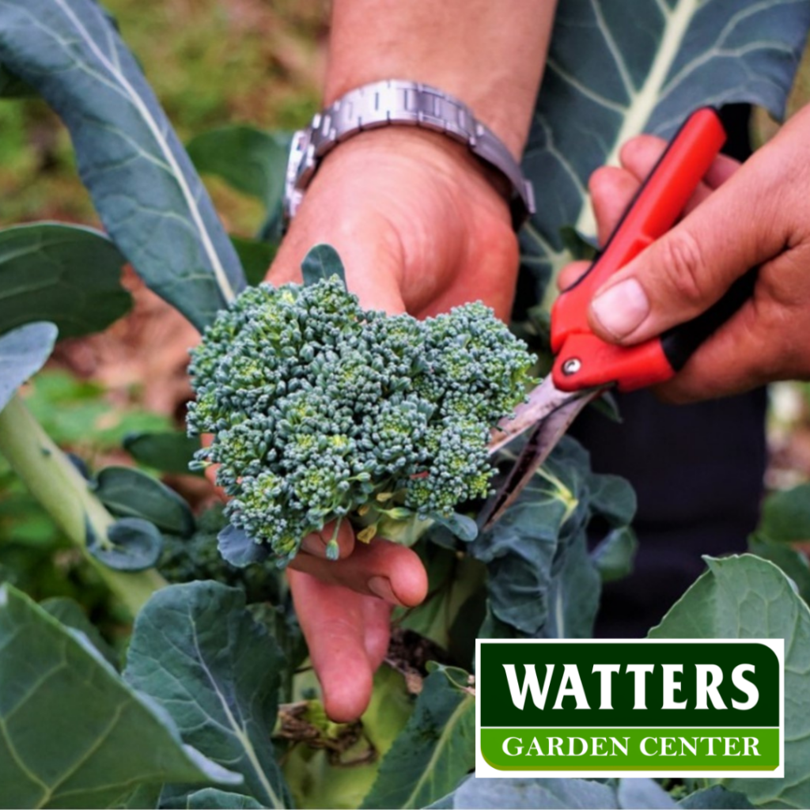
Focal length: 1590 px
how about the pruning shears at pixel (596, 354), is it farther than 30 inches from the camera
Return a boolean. False
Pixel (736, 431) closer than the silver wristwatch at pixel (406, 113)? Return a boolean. False
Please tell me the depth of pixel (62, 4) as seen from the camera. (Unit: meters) 0.574 meters.
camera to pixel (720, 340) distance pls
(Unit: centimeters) 58.0 centimeters.
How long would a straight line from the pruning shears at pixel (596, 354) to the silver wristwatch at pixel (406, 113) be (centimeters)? 11.6 centimeters.
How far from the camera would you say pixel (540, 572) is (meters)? 0.527 meters.
